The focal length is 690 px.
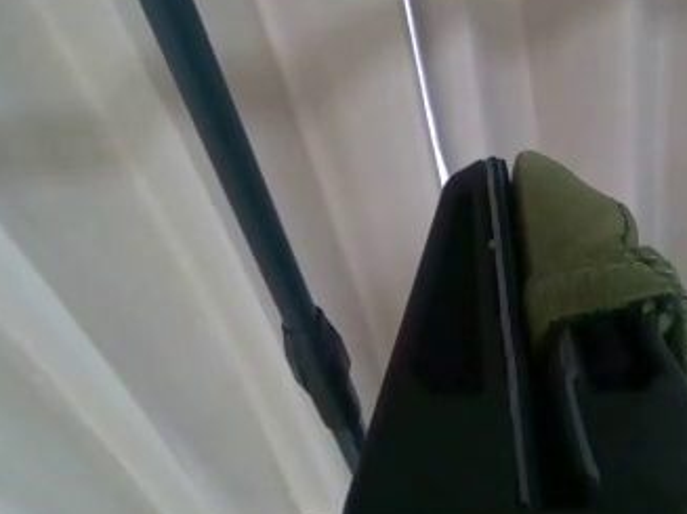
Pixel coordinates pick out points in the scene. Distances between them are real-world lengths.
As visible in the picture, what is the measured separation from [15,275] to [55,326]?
7.6cm

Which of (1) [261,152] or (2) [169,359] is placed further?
(2) [169,359]

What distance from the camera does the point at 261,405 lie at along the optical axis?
0.894 m

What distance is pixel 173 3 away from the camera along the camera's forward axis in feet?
0.832

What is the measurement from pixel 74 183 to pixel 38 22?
0.493ft

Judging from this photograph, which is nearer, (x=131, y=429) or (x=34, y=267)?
(x=34, y=267)

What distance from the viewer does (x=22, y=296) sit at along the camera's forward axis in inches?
28.43

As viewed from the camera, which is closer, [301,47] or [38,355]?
[301,47]

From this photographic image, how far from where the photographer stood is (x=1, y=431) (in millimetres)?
862

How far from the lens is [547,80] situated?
64.3 cm

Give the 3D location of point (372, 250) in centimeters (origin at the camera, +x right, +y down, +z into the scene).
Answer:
(3.5, -0.9, 76.2)

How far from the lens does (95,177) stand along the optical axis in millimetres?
646

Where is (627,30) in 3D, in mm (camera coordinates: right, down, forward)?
(257, -207, 579)

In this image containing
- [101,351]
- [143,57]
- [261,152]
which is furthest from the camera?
[101,351]

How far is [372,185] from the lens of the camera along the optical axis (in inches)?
27.29

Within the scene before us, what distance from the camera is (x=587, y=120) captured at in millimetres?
658

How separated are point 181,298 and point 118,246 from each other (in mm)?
94

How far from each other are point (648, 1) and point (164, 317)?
0.586m

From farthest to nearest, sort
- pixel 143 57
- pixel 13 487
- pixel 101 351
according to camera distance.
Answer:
pixel 13 487, pixel 101 351, pixel 143 57

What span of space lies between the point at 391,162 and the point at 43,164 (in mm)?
303

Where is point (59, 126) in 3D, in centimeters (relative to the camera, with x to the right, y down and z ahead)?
(-23.3, -11.1, 61.0)

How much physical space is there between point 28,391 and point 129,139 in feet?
1.253

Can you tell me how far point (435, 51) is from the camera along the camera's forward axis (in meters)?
0.580
